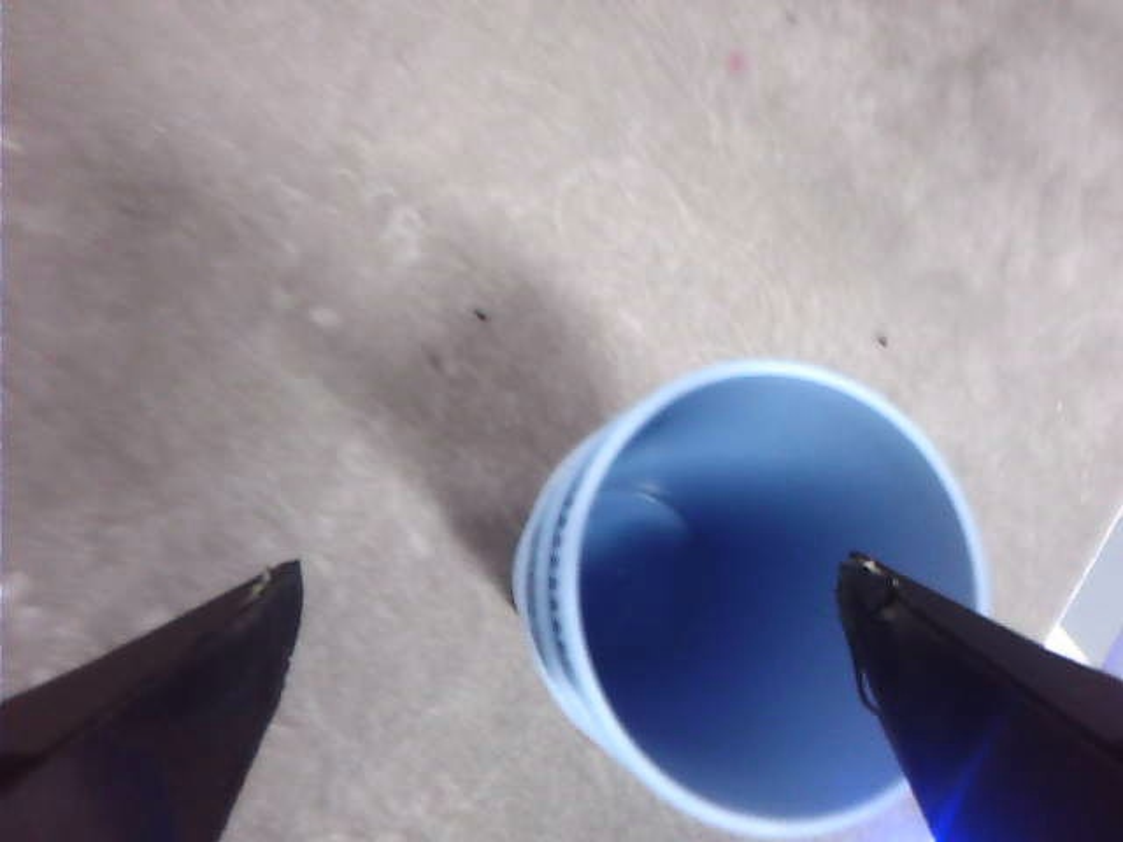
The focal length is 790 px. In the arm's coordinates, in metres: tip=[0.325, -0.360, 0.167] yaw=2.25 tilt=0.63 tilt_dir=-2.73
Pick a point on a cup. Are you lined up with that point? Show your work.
Cup: at (685, 544)
Going straight down, the gripper lands at: (568, 584)
Error right in the image ~ 0.065 m
Error up in the image ~ 0.020 m
Image right, in the arm's axes = (cos(yaw), sin(yaw)) = (cos(2.25), sin(2.25)) = (-0.628, 0.778)
Image up, in the arm's axes = (-sin(yaw), cos(yaw)) = (-0.778, -0.628)
Move = error right * image right + error up * image up = 0.065 * (-0.628, 0.778) + 0.020 * (-0.778, -0.628) = (-0.056, 0.038) m
New position = tip + move = (0.325, -0.360) + (-0.056, 0.038) = (0.269, -0.322) m
Length of the move = sqrt((-0.056)**2 + 0.038**2) = 0.068 m
Lined up (within 0.02 m)? 0.068 >= 0.02, so no
